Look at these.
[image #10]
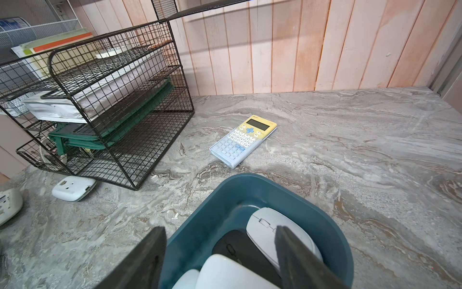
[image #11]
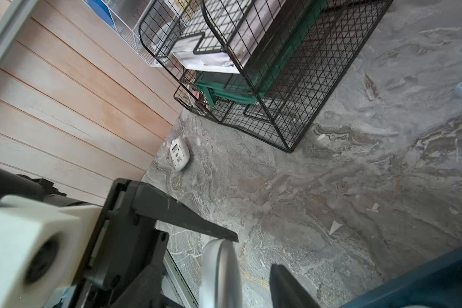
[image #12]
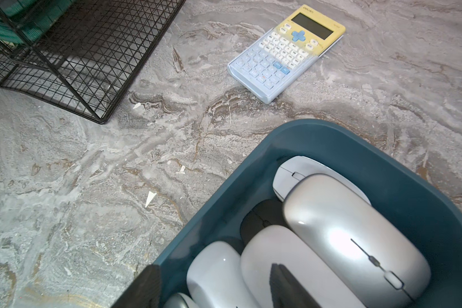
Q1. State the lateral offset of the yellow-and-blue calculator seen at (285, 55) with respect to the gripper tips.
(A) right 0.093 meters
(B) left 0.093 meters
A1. A

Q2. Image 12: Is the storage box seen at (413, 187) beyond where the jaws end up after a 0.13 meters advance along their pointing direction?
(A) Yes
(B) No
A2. B

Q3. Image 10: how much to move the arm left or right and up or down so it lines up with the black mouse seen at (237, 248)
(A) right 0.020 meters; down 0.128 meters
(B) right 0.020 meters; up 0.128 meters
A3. A

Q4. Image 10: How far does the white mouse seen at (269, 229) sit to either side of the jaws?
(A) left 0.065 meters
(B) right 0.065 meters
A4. B

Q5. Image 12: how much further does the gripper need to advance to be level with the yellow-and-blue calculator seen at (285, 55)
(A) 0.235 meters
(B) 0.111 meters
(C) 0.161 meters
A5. A

